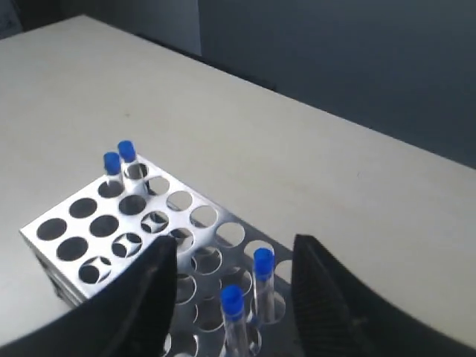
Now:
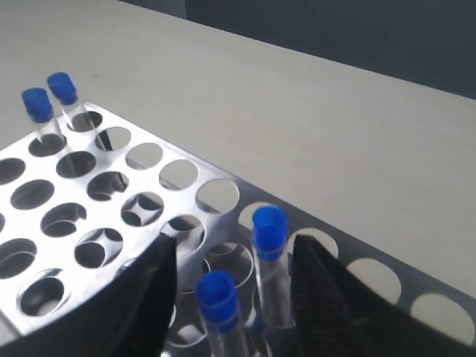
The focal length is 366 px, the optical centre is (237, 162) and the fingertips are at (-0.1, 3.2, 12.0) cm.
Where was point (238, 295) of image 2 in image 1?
[243, 299]
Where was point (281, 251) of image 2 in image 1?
[270, 275]
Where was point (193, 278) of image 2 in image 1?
[213, 289]
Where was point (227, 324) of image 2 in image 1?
[237, 316]
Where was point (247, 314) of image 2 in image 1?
[247, 314]
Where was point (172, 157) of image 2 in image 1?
[199, 203]
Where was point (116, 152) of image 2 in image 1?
[159, 196]
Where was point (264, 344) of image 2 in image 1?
[257, 334]
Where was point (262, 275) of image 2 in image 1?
[257, 290]
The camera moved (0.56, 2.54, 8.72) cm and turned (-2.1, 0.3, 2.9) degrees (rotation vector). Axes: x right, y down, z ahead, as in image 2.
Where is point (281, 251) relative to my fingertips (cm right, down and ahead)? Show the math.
Same point in image 1: (270, 275)
Lens distortion: small
With the camera's turn undone = (270, 275) rotated by (2.1, -0.3, -2.9) degrees = (273, 259)
Shift in x = 273 - 281 = -8 px, too small to triangulate
Depth by eye ≈ 12.8 cm
Right of the camera = (x - centre x) × depth / focal length = (281 - 237) × 12.8 / 366 = 1.5 cm
Down from the camera = (y - centre y) × depth / focal length = (251 - 162) × 12.8 / 366 = 3.1 cm
Offset = (right, down, depth) - fingertips = (1.5, 3.1, 12.8) - (-0.1, 3.2, 12.0) = (1.6, -0.1, 0.8) cm
Between the fingers? maybe
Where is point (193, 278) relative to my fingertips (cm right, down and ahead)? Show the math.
Same point in image 1: (213, 289)
Lens distortion: small
With the camera's turn undone = (213, 289) rotated by (2.1, -0.3, -2.9) degrees = (217, 275)
Shift in x = 217 - 193 = 24 px
Pixels from centre = 217 - 237 = -20 px
Depth = (focal length × move right - pixels from centre × move ahead) / shift = (366 × 0.56 - (-20) × 8.72) / 24 = (204.96 - (-174.4)) / 24 = 379.36 / 24 = 15.8 cm
Right of the camera = (x - centre x) × depth / focal length = (193 - 237) × 15.8 / 366 = -1.9 cm
Down from the camera = (y - centre y) × depth / focal length = (278 - 162) × 15.8 / 366 = 5.0 cm
Offset = (right, down, depth) - fingertips = (-1.9, 5.0, 15.8) - (-0.1, 3.2, 12.0) = (-1.8, 1.8, 3.8) cm
Between the fingers? no
